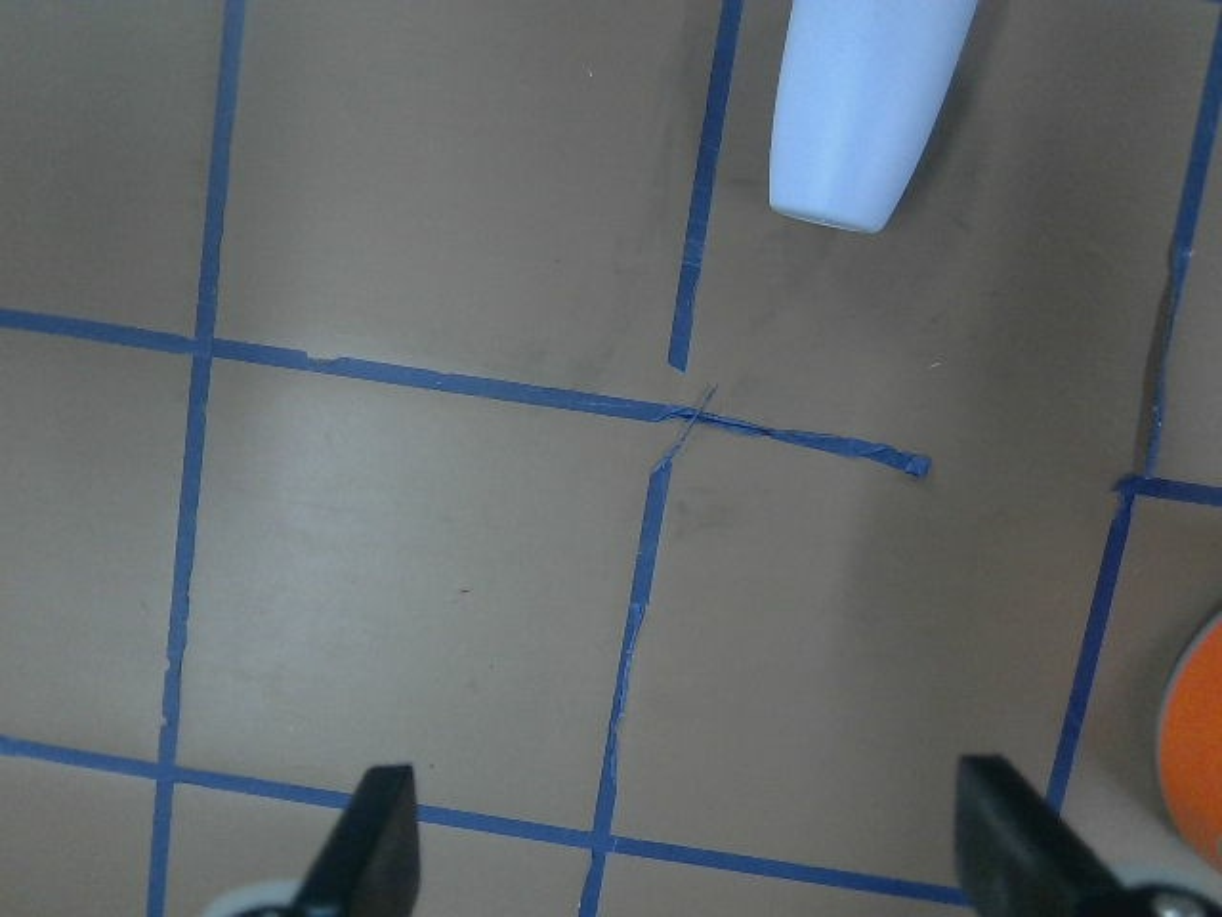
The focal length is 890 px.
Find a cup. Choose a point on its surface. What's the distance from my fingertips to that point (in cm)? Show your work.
Where the fingertips would meet: pixel (680, 778), depth ≈ 16.0 cm
Cup: pixel (858, 104), depth ≈ 37.3 cm
Forward = object depth - fingertip depth = 37.3 - 16.0 = 21.3 cm
Right of the fingertips ≈ 9.1 cm
Down from the fingertips ≈ -20.7 cm
Straight-line distance = √(forward² + right² + down²) = √(21.3² + 9.1² + (-20.7)²) = 31.1 cm
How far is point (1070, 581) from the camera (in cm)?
46.2
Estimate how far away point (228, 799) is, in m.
0.497
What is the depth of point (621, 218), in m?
0.446
